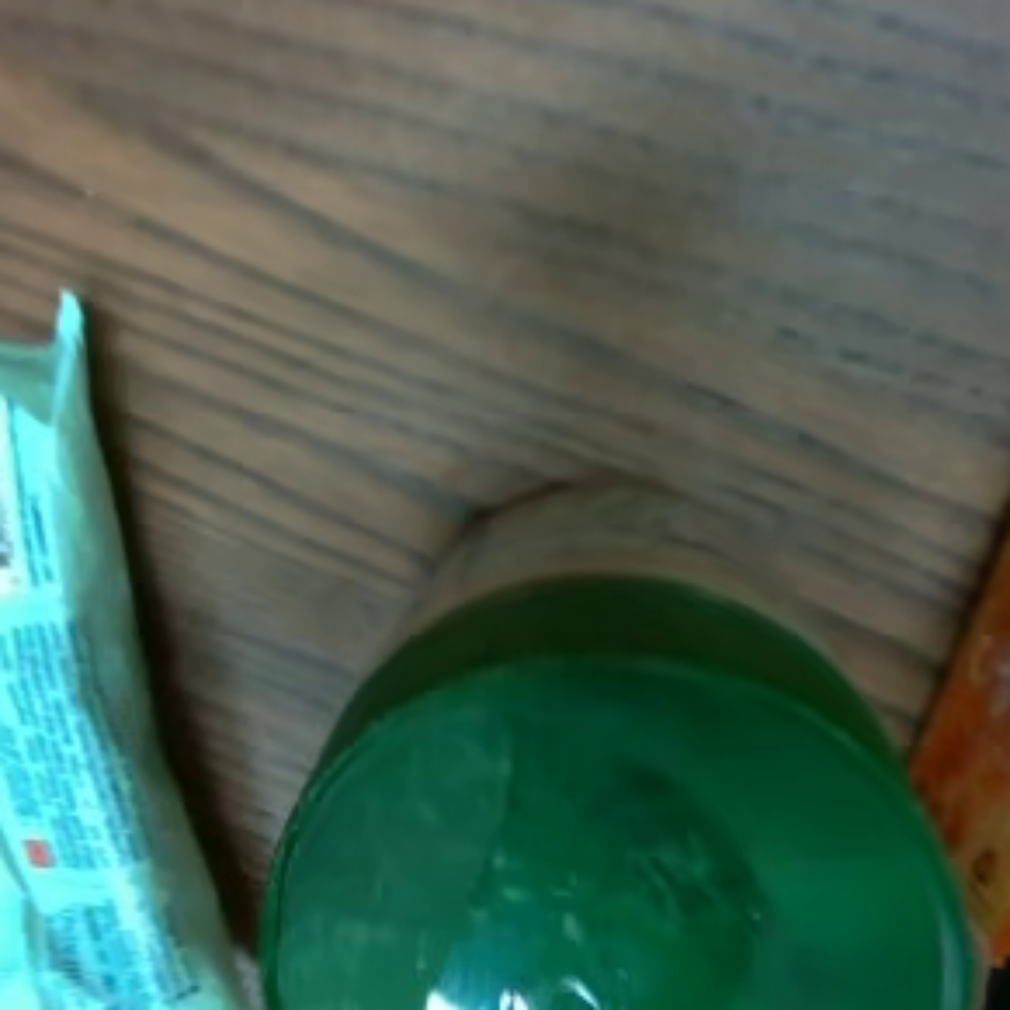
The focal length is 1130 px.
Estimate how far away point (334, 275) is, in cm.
17.3
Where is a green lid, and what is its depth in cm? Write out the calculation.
Pixel: (623, 952)
Edge pixels: (272, 898), (956, 898)
Apparent size = 956 - 272 = 684 px
Actual size ≈ 6.0 cm
Distance from the camera = focal length * actual size / apparent size = 1130 * 6.0 / 684 = 9.9 cm
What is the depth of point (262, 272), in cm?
17.4
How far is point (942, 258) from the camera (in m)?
0.160
